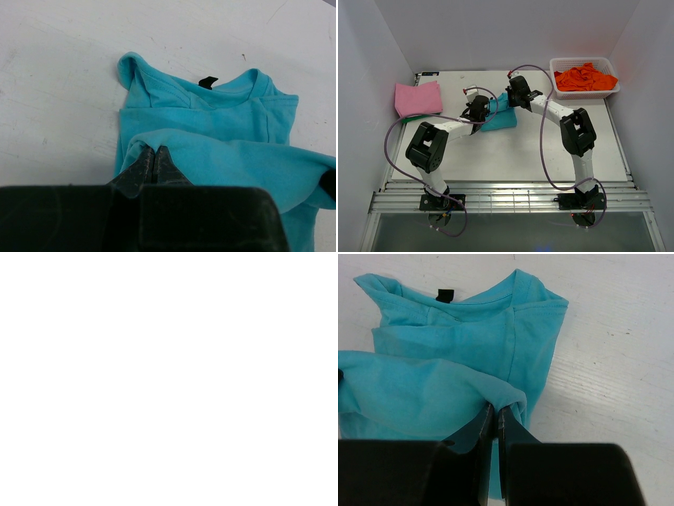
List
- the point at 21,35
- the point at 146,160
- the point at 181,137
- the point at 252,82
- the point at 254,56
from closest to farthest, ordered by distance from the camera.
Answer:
the point at 146,160 < the point at 181,137 < the point at 21,35 < the point at 252,82 < the point at 254,56

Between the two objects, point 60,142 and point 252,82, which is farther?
point 252,82

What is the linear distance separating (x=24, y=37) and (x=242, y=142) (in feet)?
0.783

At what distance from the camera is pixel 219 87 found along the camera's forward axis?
26.5cm

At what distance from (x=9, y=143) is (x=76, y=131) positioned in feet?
0.194

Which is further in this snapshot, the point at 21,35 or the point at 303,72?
the point at 303,72

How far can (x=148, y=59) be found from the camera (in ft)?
0.820

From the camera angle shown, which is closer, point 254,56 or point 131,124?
point 131,124

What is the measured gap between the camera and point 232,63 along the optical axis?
28.2 centimetres

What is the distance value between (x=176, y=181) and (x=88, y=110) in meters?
0.164

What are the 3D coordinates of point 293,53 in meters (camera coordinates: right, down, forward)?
(0.185, -0.106, 0.316)

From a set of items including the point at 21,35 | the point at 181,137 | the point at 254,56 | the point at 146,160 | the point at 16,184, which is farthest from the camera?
the point at 254,56

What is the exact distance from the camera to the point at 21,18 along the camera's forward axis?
221 millimetres

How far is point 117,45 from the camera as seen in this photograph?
0.243 m

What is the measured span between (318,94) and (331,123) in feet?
0.149

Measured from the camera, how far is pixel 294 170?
0.175 meters

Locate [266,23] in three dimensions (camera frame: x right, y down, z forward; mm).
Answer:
(144, -150, 313)

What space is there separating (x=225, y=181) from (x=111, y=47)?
18.7 centimetres

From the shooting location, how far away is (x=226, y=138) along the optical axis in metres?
0.244

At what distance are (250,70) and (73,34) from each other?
0.219 meters

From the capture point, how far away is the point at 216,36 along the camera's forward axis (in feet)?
0.930

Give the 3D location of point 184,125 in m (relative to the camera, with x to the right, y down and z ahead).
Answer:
(0.017, -0.001, 0.228)

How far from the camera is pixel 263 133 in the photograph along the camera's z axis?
0.813 feet
